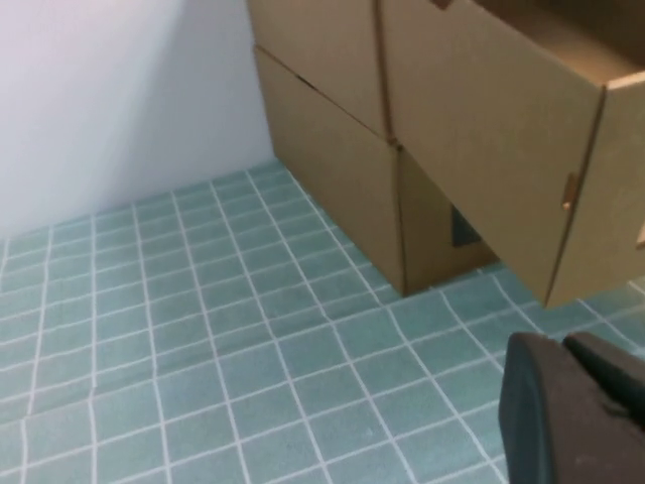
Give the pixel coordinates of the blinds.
I don't see the blinds anywhere in the frame.
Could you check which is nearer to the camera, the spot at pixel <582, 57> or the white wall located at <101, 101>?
the spot at pixel <582, 57>
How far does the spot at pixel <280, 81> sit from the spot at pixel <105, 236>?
10.1 inches
